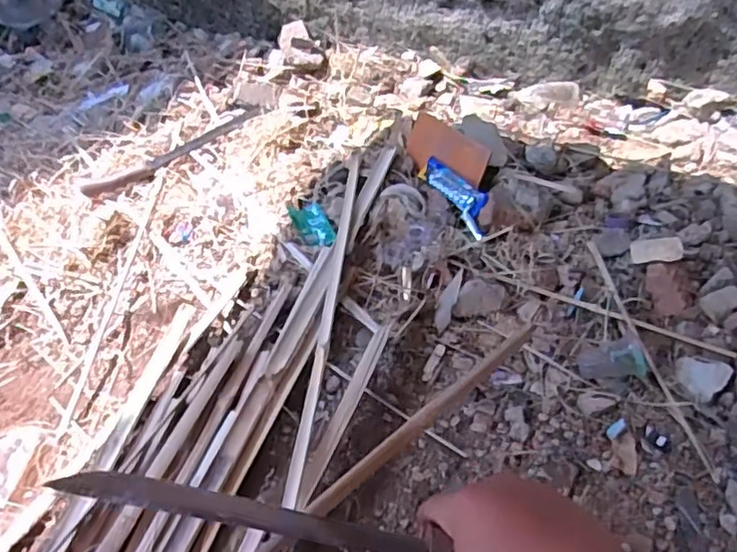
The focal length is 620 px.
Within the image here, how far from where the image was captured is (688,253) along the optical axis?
1.018 m

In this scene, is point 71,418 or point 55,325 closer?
point 71,418

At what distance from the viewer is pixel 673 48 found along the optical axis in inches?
49.31

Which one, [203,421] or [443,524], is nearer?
[443,524]

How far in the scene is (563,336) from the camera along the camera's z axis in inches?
38.14

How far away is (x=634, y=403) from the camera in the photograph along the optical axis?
89.6cm

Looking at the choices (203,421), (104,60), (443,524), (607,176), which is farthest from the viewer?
(104,60)

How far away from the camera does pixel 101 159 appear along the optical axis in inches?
52.22

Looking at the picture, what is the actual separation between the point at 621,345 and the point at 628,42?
0.712m

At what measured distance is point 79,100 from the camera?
5.144 ft

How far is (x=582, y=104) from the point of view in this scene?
4.506ft

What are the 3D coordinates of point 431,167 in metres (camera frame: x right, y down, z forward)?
(0.119, -0.203, 1.168)

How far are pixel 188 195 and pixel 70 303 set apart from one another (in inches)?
11.44

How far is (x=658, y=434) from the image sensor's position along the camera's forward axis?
86.3cm

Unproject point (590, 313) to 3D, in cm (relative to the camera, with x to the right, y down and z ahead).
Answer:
(35.7, 6.0, 98.4)

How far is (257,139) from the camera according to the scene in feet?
4.240

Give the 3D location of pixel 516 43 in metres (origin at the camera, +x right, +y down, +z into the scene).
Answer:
(0.336, -0.529, 1.402)

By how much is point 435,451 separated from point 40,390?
654 mm

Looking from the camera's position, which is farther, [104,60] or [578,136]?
[104,60]

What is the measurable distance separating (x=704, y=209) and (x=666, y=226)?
0.086m

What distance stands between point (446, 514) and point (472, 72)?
130.2cm

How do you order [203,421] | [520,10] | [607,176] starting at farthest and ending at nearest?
[520,10] > [607,176] > [203,421]

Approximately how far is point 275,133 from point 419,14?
1.549ft
